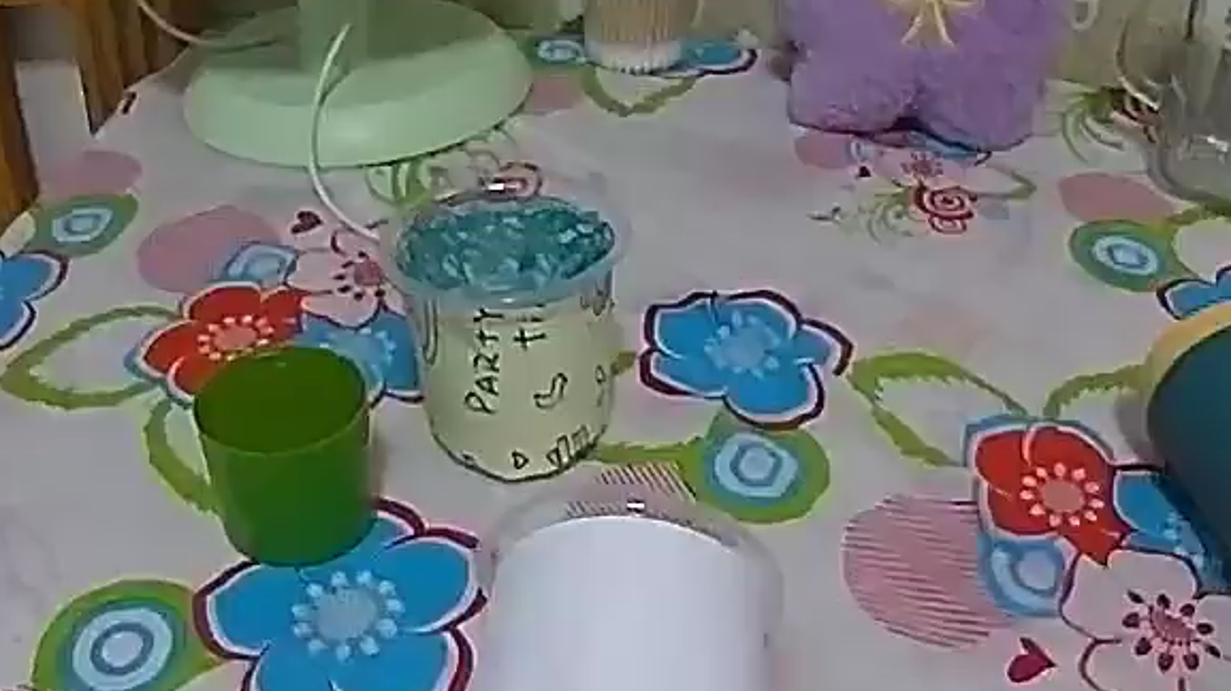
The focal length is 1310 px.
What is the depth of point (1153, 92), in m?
0.64
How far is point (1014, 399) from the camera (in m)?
0.46
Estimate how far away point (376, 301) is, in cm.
49.7
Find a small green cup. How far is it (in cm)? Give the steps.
Pixel: (284, 421)
Opposite edges: (205, 462), (371, 448)
Apparent size = sqrt((371 - 205)**2 + (462 - 448)**2) = 167 px
Actual size ~ 4.8 cm
Depth = focal length * actual size / apparent size = 1310 * 4.8 / 167 = 37.7 cm
